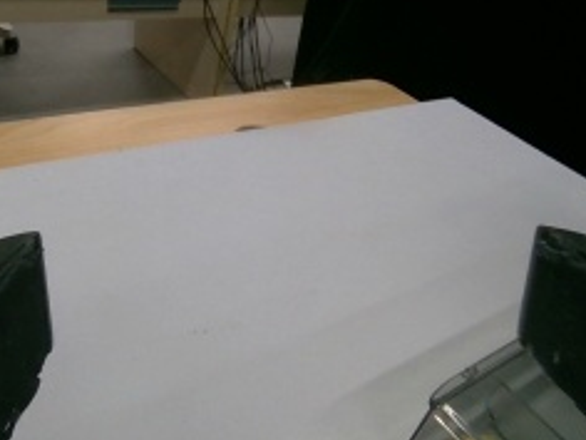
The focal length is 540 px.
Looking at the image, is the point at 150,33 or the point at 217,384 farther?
the point at 150,33

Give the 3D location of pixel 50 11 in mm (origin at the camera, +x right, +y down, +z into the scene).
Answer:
(-602, -521, 1278)

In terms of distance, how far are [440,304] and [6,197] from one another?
276mm

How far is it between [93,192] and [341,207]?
176mm

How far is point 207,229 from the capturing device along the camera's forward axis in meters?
0.342

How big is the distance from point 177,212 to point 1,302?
10.98 inches

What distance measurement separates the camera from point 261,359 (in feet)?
0.895

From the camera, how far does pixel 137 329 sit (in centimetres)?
26.7

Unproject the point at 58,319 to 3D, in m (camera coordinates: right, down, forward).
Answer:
(-0.117, 0.050, 0.258)

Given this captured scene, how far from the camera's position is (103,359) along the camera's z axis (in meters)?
0.247

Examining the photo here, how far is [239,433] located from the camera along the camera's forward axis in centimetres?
23.7

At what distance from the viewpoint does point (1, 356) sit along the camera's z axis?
0.235ft

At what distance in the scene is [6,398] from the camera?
0.241ft

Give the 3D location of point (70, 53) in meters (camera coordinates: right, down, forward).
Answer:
(-0.798, -0.599, 1.855)

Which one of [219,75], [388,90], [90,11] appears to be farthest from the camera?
[219,75]

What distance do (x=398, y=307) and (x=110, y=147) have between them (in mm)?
253

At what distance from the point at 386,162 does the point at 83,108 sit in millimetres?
1345

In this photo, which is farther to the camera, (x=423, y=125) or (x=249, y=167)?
(x=423, y=125)

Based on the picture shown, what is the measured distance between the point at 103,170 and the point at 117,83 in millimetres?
1524

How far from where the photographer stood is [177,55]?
1.804 metres

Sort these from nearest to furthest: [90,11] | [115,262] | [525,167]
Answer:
[115,262] < [525,167] < [90,11]

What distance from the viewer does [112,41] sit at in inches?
79.51

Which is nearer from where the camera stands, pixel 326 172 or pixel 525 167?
pixel 326 172
